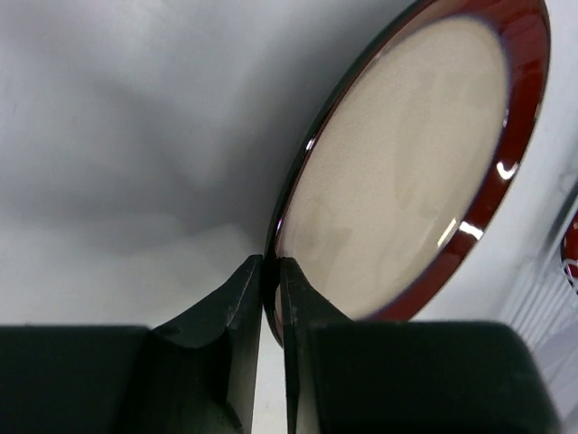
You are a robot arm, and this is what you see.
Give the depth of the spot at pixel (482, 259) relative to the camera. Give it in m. About 0.333 m.
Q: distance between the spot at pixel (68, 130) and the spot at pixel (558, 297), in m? I get 0.672 m.
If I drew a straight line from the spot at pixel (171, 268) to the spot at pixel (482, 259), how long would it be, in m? 0.295 m
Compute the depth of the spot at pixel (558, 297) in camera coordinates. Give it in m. That's 0.543 m.
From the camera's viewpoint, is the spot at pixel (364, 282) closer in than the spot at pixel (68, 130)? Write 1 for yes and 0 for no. 0
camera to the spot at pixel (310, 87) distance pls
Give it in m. The spot at pixel (310, 87) sits about 0.151 m away.
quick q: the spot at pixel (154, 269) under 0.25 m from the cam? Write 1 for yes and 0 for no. 1
